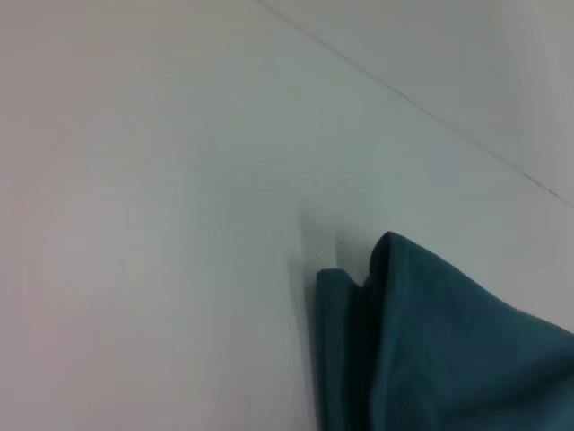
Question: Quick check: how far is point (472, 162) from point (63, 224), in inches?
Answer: approx 11.6 in

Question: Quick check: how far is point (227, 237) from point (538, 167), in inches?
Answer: approx 13.1 in

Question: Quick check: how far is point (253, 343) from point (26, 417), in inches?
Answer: approx 3.2 in

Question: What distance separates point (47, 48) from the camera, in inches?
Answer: 8.5 in.

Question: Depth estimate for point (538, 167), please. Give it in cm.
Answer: 45.7 cm, roughly.

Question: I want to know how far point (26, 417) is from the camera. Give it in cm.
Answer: It's about 15.4 cm away.

